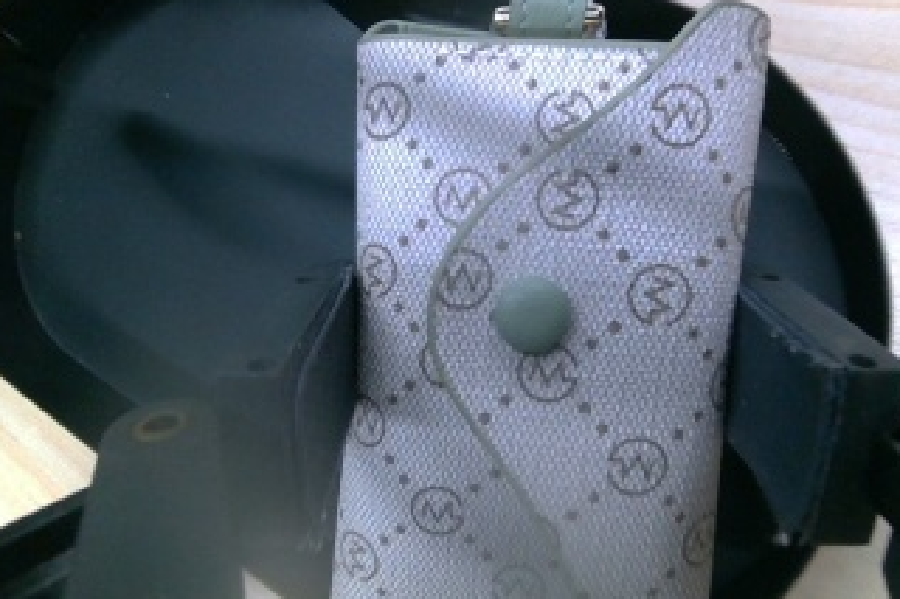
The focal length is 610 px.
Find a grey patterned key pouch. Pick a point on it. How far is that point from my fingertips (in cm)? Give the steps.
Where the fingertips would meet: at (522, 302), depth ≈ 11.2 cm
Grey patterned key pouch: at (555, 321), depth ≈ 7.4 cm
Forward = object depth - fingertip depth = 7.4 - 11.2 = -3.8 cm
Right of the fingertips ≈ 0.1 cm
Down from the fingertips ≈ 0.0 cm
Straight-line distance = √(forward² + right² + down²) = √((-3.8)² + 0.1² + 0.0²) = 3.8 cm
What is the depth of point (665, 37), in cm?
12.8
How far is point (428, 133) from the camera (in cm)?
7.7
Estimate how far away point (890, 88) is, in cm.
13.3
